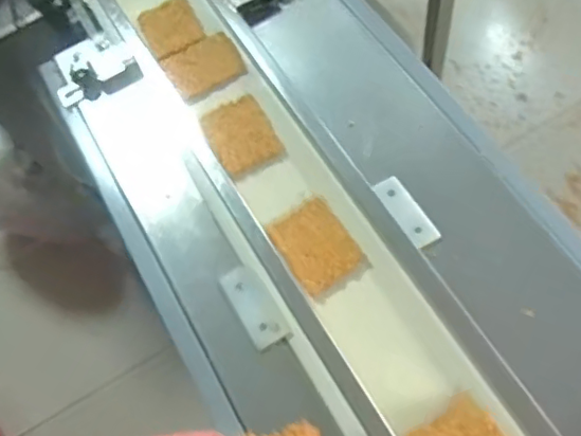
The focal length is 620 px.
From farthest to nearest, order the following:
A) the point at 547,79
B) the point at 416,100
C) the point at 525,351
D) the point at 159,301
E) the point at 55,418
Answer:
the point at 547,79 > the point at 55,418 > the point at 416,100 > the point at 159,301 > the point at 525,351

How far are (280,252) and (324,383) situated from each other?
0.442 feet

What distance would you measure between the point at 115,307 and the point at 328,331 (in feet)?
2.996

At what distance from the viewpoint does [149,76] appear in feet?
2.467

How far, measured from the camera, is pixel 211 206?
64.6 cm

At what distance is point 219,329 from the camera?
0.613 meters

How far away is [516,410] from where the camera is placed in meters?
0.522

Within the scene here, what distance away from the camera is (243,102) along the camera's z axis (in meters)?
0.716

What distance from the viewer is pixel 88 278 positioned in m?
1.405

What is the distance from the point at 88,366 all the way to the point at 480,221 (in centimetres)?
102.7

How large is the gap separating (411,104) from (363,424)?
35.5 cm

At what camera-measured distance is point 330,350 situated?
57.6cm

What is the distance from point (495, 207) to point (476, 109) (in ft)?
3.198

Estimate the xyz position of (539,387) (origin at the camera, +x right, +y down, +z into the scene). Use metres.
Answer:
(0.220, 0.150, 0.539)

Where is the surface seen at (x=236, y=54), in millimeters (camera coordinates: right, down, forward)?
(-65, -198, 746)

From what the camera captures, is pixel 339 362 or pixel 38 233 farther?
pixel 38 233

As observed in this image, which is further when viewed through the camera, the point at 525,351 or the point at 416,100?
the point at 416,100

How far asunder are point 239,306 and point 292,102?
24.8 centimetres

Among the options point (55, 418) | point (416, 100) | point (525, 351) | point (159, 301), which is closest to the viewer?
point (525, 351)

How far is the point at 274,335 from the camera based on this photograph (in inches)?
23.19

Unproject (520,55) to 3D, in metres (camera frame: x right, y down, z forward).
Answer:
(0.594, -0.420, 1.579)

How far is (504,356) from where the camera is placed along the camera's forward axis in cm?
55.1
